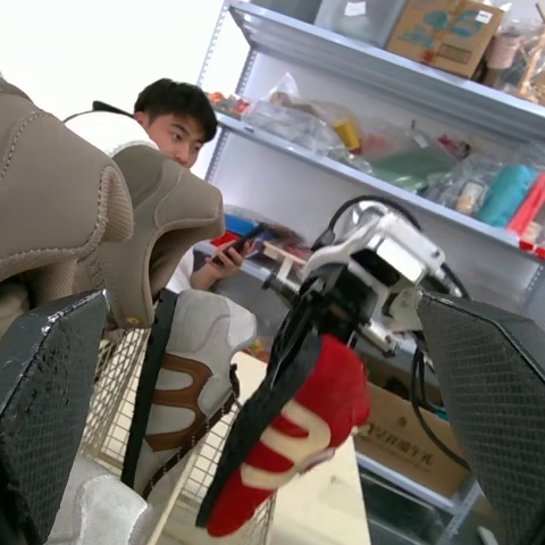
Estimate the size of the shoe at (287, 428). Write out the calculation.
Real size: about 14.6 cm
Edge pixels: (198, 524), (355, 356)
Apparent size = sqrt((355 - 198)^2 + (524 - 356)^2) = 230 px
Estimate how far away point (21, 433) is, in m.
0.062
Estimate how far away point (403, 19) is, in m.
1.345
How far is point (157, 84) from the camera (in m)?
1.015
